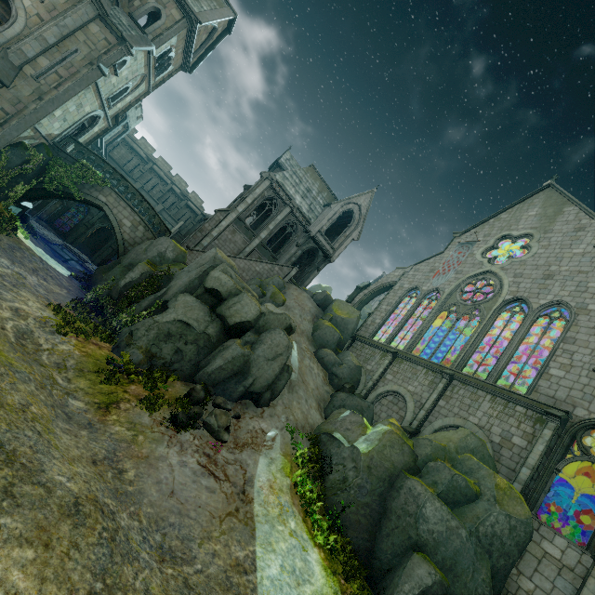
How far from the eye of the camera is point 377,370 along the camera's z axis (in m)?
23.2

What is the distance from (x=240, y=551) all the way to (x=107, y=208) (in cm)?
2294

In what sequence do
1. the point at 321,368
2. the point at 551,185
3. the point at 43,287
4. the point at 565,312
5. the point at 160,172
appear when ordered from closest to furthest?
the point at 43,287 < the point at 321,368 < the point at 551,185 < the point at 565,312 < the point at 160,172

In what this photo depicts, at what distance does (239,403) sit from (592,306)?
796 inches

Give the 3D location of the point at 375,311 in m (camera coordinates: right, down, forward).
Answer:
(7.72, 1.43, 29.58)

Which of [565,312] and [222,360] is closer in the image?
[222,360]

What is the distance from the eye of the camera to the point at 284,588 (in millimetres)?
8133

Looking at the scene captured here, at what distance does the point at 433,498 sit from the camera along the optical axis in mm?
11375

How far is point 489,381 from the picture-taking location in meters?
17.6

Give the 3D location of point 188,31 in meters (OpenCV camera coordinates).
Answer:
(-8.11, -19.78, 22.09)

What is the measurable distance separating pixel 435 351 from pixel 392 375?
353 centimetres

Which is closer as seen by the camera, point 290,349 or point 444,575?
point 444,575

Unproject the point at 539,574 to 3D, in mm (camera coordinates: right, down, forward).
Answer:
(8917, 10183, 10953)

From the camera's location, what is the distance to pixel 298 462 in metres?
13.2

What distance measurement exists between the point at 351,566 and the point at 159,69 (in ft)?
115

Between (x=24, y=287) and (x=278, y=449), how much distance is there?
46.0 ft

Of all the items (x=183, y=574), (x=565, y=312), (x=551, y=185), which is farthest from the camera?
(x=565, y=312)

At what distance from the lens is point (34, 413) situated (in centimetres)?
739

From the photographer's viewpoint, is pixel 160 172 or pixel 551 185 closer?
pixel 551 185

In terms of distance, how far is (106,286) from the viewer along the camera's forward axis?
19.8 metres

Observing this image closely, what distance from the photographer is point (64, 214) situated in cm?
3781

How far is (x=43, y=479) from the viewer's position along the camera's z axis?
5633 mm

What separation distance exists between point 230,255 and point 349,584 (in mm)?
22861
